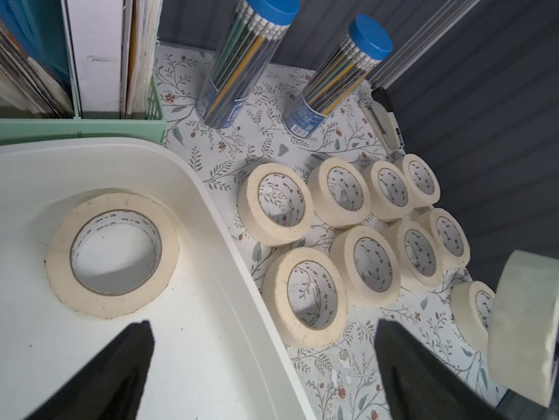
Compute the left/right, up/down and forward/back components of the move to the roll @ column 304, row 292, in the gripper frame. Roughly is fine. Right: 6cm, then down: 21cm, then forward: 21cm
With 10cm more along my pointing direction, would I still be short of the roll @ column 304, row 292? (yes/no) Yes
